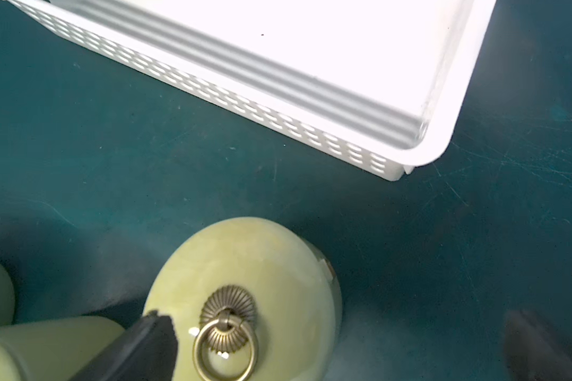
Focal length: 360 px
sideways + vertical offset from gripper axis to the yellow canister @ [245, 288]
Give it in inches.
left by 1.4, down by 1.1
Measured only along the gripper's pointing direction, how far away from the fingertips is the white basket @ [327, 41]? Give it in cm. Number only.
23.4
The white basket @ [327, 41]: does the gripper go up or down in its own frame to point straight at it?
up
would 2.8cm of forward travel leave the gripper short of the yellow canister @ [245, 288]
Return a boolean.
True
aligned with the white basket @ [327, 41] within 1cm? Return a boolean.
False
